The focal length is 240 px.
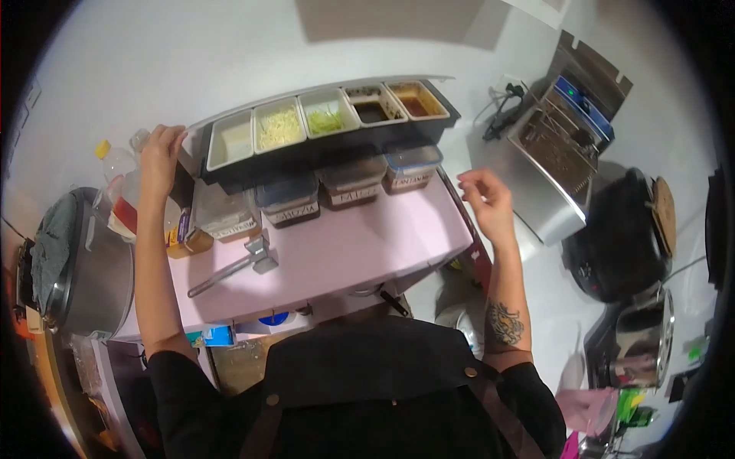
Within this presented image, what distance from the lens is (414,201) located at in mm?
546

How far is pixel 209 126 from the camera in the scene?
13.78 inches

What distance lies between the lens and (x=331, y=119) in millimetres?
431

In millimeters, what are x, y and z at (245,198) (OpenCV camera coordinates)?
(-223, -60, 402)

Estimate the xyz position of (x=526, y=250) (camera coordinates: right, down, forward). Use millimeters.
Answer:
(427, 53, 518)

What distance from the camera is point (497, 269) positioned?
29.9cm

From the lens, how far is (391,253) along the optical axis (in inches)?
19.36

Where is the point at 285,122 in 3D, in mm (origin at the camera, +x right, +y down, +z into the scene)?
(-151, -204, 398)

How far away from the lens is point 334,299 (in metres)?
1.110

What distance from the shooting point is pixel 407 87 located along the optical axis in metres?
0.448

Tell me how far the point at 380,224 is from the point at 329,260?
0.446ft

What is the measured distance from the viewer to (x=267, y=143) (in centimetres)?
37.0

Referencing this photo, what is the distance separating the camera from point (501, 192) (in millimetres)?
266
